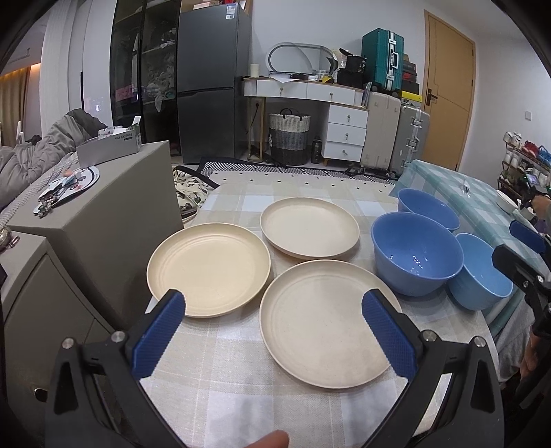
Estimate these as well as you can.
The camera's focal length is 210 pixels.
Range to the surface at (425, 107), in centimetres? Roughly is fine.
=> 167 centimetres or so.
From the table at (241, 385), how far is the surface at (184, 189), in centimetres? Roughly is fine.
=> I'd say 108 centimetres.
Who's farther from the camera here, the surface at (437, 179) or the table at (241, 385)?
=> The surface at (437, 179) is further away.
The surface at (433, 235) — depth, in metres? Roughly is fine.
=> 0.31 metres from the camera.
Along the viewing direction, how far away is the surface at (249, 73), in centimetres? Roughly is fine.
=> That's 146 centimetres.
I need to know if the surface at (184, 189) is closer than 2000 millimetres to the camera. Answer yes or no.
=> yes
